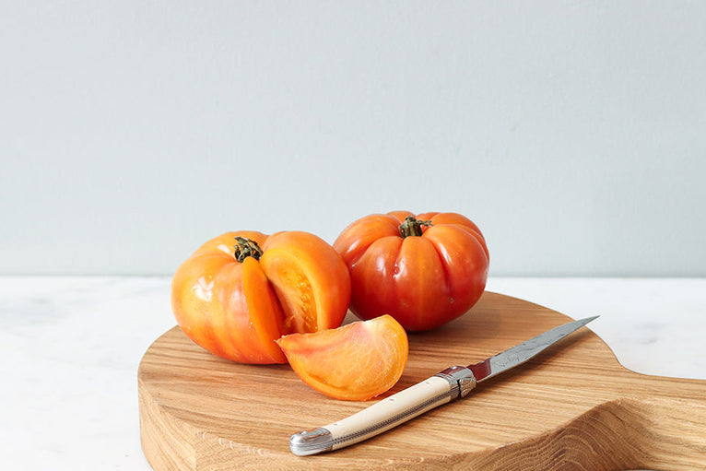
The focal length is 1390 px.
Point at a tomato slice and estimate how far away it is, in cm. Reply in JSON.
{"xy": [349, 358], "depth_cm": 71.7}
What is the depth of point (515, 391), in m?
0.73
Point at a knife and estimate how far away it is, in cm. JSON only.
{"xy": [423, 397], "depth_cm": 69.0}
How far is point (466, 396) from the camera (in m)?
0.72
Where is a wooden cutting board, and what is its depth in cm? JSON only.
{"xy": [469, 434], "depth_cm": 67.3}
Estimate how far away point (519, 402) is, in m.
0.71
